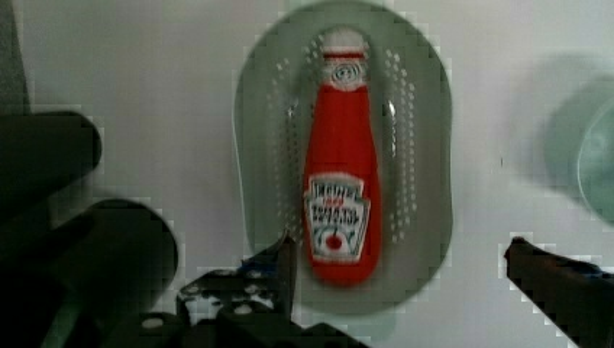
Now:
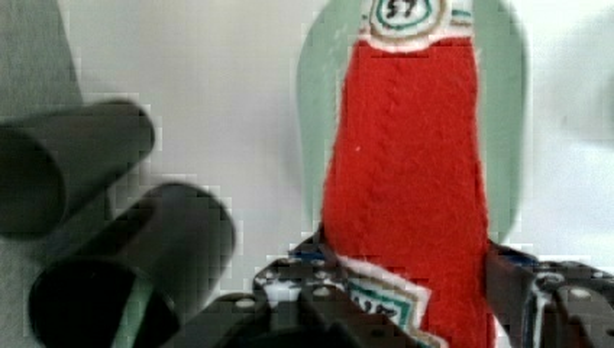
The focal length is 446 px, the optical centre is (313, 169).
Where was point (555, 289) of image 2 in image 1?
on the gripper
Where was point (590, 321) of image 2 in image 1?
on the gripper
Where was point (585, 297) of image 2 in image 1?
on the gripper
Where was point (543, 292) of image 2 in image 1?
on the gripper
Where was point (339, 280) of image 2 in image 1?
on the gripper
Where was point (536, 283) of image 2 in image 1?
on the gripper
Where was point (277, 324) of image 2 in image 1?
on the gripper
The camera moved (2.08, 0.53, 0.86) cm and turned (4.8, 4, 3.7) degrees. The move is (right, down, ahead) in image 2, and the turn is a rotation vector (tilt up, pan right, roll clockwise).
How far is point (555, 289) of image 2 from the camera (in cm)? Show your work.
Match in image 1: it moves with the camera, so can't triangulate
Estimated depth ≈ 11.5 cm
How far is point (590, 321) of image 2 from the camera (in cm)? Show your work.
Match in image 1: it moves with the camera, so can't triangulate
Estimated depth ≈ 9.0 cm
